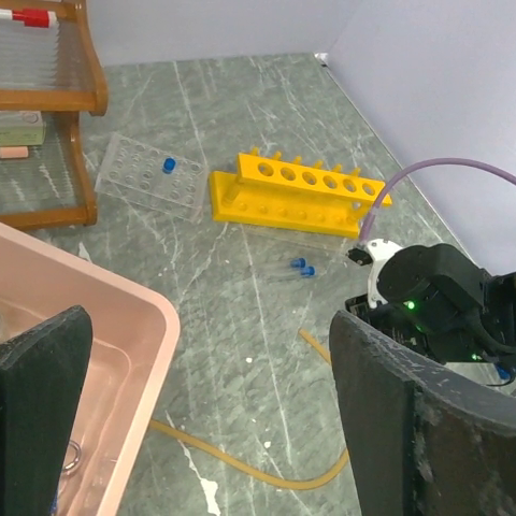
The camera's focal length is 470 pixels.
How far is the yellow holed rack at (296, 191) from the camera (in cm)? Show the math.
Real size ≈ 23.0 cm
Opposite edges: (208, 181), (372, 202)
Size in pixels = √((372 − 208)² + (202 − 181)²) = 165 px
Distance = focal length × real size / size in pixels = 470 × 23.0 / 165 = 65.5 cm
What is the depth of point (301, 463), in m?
0.507
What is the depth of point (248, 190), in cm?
62.6
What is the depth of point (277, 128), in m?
0.775
